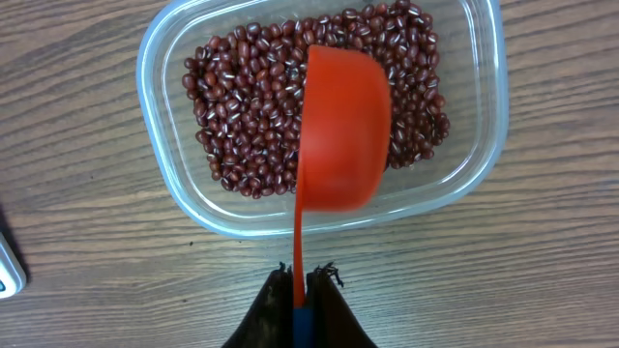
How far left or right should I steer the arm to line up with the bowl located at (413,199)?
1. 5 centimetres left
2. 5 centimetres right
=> 2.
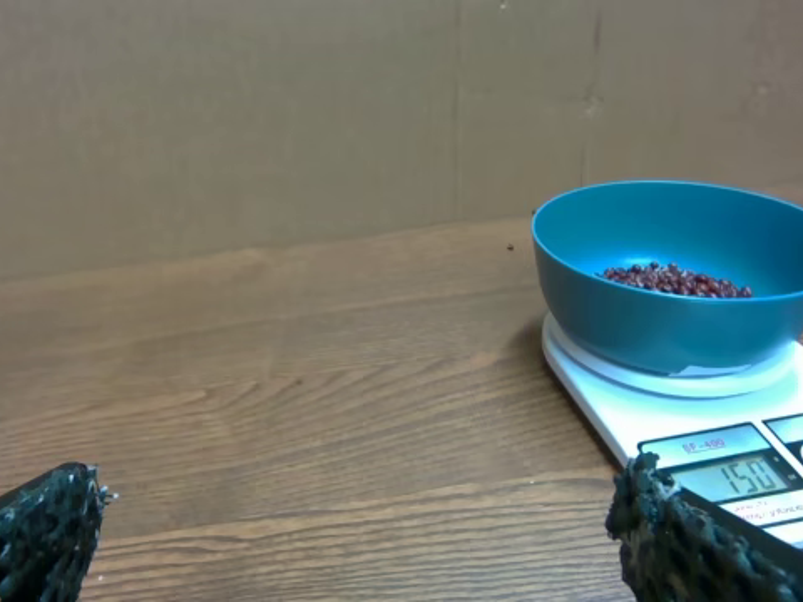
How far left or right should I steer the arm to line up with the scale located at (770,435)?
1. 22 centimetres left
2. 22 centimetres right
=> 2.
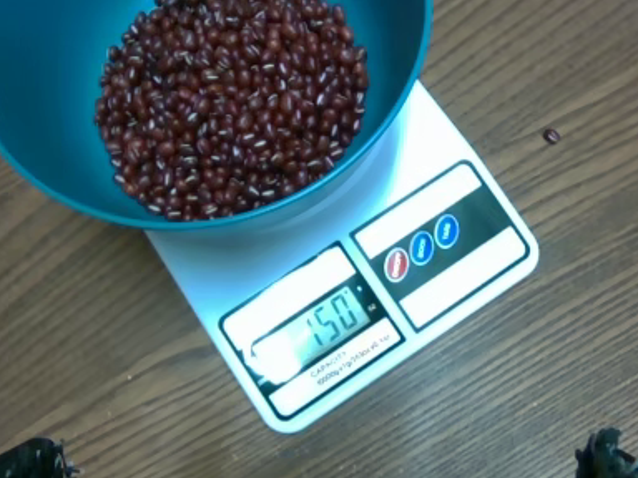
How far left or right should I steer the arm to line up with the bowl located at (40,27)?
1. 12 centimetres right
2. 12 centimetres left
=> 2.
